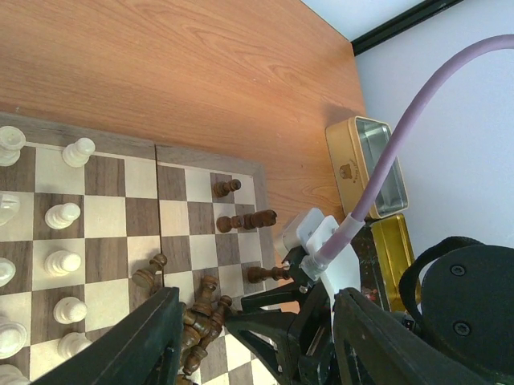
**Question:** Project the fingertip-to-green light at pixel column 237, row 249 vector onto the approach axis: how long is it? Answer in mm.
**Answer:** I'd need a view that shows the green light, and this one doesn't.

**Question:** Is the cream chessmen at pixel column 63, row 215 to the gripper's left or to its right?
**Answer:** Left.

